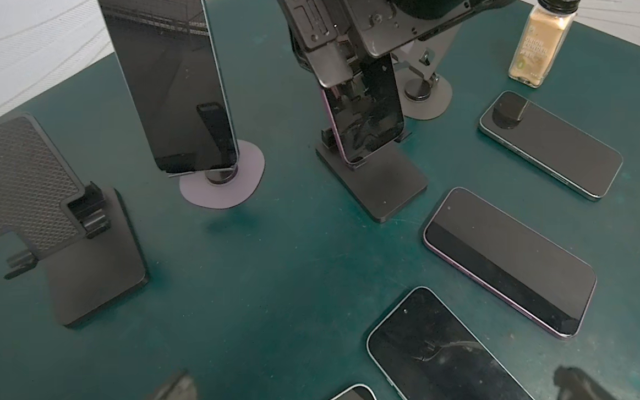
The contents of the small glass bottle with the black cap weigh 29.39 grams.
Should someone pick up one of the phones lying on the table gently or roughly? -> Gently
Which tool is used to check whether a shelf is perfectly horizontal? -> A spirit level
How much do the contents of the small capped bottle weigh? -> The contents weigh 29.39 grams.
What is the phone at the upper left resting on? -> A stand with a pale, rounded base
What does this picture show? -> Several smartphones lie on a dark green table or stand in holders, with a small glass bottle with a black cap near the back.
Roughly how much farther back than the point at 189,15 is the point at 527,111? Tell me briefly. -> 0.114 metres, approximately.
